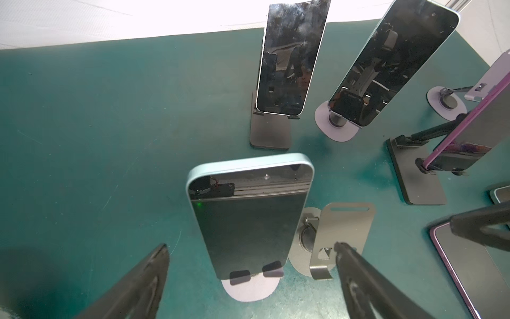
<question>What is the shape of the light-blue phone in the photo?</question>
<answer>The light-blue phone is a rectangle with rounded corners.</answer>
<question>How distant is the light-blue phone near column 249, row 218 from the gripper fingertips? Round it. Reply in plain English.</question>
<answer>The gap between the jaw tips and the light-blue phone near column 249, row 218 is about 3 centimetres.</answer>
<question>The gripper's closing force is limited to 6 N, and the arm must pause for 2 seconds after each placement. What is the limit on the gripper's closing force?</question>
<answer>The gripper's closing force is limited to 6 N.</answer>
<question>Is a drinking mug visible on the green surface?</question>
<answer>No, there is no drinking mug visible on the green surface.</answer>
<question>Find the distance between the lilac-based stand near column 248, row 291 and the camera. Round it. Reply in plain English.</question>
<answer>From the lens, the lilac-based stand near column 248, row 291 is about 23 centimetres away.</answer>
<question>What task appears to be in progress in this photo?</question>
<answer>Handling phones and stands</answer>
